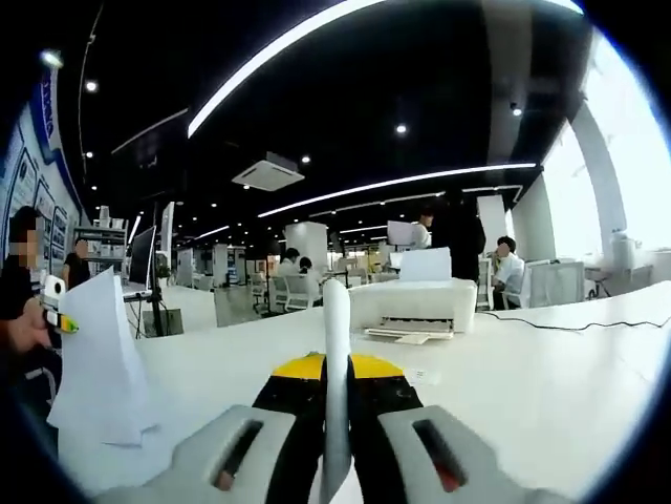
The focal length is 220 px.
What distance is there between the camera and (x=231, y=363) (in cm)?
43.7

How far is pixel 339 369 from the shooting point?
0.089 meters

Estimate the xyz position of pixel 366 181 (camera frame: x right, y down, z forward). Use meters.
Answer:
(0.628, -1.547, 4.386)

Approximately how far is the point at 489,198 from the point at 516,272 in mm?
3586

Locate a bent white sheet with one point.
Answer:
[100, 352]

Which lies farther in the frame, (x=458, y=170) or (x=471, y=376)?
(x=458, y=170)

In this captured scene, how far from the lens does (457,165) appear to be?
3.649 m

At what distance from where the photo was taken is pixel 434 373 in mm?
364

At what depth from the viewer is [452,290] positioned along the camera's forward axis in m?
0.563

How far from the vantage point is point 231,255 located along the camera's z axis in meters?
5.076

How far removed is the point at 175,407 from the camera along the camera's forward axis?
217mm

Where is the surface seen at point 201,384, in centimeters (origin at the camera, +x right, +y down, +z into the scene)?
(-25.8, 24.7, 31.4)

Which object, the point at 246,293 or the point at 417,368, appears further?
the point at 246,293

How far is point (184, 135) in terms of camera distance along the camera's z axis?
0.602m

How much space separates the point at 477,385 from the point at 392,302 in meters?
0.425

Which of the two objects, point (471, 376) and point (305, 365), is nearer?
point (305, 365)

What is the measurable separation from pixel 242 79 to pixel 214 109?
53.8 cm

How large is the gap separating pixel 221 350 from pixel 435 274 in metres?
0.827
